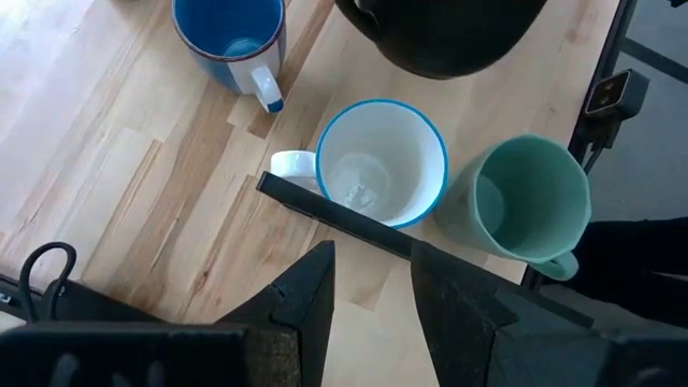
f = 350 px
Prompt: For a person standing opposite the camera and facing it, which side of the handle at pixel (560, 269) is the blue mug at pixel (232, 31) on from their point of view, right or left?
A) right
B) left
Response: A

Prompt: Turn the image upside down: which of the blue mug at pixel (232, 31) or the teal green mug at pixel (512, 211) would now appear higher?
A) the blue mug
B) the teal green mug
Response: B

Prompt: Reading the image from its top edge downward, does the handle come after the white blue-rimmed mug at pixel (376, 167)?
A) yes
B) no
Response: A

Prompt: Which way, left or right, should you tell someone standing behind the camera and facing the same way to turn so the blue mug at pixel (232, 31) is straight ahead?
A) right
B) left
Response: B

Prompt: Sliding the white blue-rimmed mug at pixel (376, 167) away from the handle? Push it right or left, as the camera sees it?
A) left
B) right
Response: A

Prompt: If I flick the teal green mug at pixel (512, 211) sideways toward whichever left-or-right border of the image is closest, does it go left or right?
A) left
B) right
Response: B

